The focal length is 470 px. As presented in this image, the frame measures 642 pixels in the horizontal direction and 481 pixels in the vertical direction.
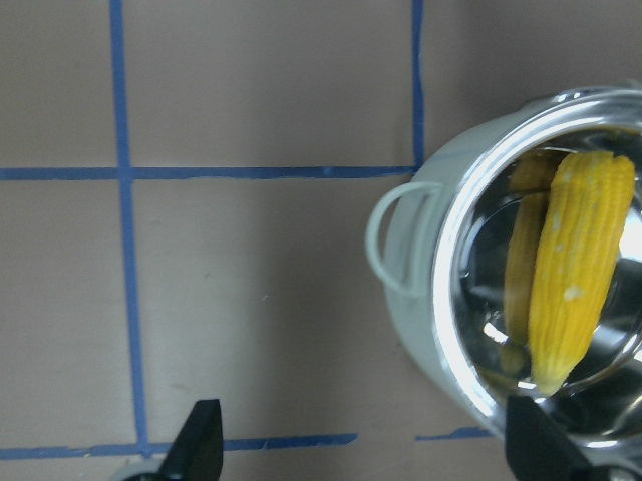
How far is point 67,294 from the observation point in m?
0.387

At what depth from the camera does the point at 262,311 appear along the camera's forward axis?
1.312 ft

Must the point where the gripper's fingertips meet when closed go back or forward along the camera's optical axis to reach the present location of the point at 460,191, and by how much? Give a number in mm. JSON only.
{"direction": "forward", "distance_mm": 106}

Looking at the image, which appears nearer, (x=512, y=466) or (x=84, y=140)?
(x=512, y=466)

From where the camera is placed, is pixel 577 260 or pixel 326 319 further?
pixel 326 319

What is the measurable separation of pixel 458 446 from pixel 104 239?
0.359m

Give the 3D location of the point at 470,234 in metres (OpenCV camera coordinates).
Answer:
(0.115, -0.006, 0.362)

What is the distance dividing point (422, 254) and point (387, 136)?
0.507 ft

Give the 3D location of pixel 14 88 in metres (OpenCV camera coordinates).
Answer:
(-0.249, -0.124, 0.373)

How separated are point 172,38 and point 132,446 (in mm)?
345

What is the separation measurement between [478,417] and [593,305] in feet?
0.389

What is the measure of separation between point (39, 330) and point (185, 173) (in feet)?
0.586

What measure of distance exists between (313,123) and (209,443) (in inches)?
12.00

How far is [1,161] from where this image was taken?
0.376 m

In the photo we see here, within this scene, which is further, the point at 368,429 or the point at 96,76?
the point at 368,429

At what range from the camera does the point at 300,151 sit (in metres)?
0.393

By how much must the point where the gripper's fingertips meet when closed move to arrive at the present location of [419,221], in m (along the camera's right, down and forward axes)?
(0.047, -0.070, 0.128)

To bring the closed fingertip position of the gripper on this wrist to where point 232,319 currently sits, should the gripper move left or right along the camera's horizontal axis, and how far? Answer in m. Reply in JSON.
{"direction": "left", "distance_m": 0.091}

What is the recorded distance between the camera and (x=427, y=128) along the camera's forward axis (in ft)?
1.311

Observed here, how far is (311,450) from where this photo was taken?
41.1 centimetres

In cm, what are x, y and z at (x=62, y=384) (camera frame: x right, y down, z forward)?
(-22.0, 12.0, 39.2)

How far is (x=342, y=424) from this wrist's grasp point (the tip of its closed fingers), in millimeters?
272

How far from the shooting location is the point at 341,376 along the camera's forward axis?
1.342 feet

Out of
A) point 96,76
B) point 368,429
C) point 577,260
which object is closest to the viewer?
point 577,260

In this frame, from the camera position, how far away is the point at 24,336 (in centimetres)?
38.7

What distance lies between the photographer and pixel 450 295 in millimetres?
275

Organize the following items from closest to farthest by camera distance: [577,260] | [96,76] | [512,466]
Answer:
[512,466] < [577,260] < [96,76]
